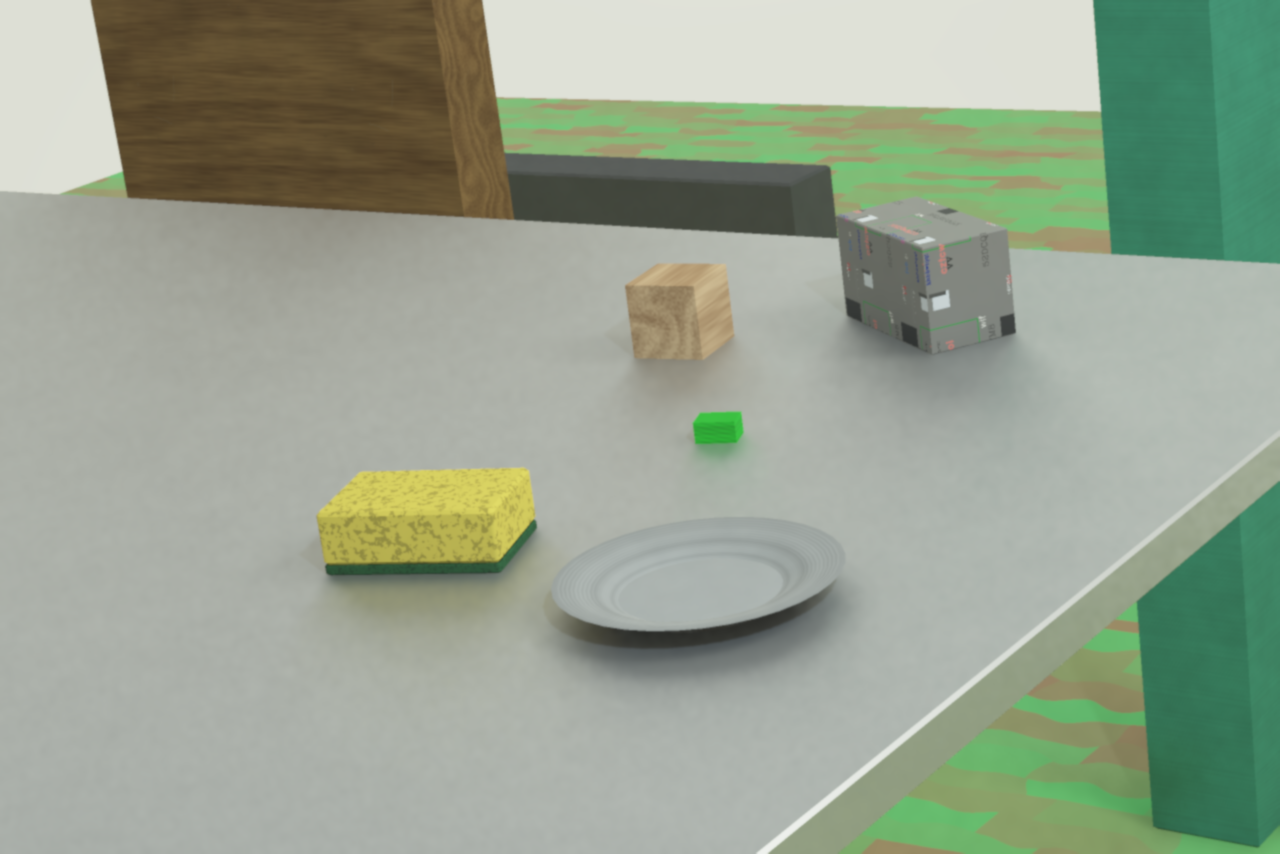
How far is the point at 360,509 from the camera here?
1535 millimetres

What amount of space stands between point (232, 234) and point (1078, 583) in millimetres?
1153

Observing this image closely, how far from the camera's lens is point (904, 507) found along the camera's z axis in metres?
1.538

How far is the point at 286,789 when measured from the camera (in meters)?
1.288

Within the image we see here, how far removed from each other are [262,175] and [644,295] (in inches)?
47.57

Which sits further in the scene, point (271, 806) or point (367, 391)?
point (367, 391)

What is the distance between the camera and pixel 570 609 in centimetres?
141.7

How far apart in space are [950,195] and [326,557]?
4551mm

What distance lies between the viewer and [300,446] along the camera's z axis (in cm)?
178.2

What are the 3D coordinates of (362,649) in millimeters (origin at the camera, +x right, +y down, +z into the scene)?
(-146, 117, 1440)

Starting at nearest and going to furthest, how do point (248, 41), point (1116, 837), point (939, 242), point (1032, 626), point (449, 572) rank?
1. point (1032, 626)
2. point (449, 572)
3. point (939, 242)
4. point (248, 41)
5. point (1116, 837)

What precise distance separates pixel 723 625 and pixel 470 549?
7.21 inches

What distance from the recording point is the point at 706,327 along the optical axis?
1.854 metres

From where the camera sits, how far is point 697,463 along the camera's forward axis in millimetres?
1652

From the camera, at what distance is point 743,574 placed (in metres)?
1.462

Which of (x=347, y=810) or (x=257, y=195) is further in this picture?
(x=257, y=195)

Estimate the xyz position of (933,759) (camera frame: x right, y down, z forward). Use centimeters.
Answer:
(13.7, 15.6, 128.1)
